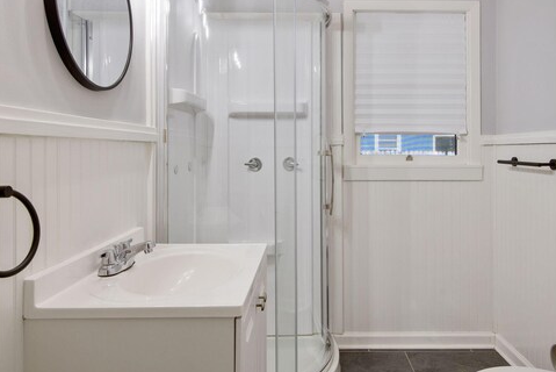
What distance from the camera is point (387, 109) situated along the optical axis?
211cm

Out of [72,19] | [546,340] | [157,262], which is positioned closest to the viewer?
[72,19]

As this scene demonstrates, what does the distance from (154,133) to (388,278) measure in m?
1.53

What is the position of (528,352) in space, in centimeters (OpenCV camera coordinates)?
(127, 84, 175)

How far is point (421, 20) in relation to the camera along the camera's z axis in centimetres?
203

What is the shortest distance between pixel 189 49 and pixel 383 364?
192cm

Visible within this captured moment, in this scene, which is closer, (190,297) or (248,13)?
(190,297)

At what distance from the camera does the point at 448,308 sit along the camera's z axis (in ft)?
6.93

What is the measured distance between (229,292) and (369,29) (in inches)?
70.9

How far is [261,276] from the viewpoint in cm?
117

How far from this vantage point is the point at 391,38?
6.75 feet

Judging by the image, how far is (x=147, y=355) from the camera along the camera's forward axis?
820 mm

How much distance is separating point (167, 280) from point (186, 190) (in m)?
0.54

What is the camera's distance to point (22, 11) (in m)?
0.83

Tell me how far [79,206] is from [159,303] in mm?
418

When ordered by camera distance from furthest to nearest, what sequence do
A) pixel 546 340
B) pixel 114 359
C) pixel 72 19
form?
pixel 546 340 > pixel 72 19 > pixel 114 359

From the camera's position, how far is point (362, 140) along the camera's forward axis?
2.16 meters

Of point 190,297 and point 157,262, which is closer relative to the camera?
point 190,297

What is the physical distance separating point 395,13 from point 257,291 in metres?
1.83

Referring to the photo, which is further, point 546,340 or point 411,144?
point 411,144

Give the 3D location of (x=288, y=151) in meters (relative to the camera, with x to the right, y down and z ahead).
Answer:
(0.06, -0.17, 1.76)

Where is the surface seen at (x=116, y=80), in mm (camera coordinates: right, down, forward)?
(-531, -353, 1223)

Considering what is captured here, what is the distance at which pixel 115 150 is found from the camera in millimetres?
1256
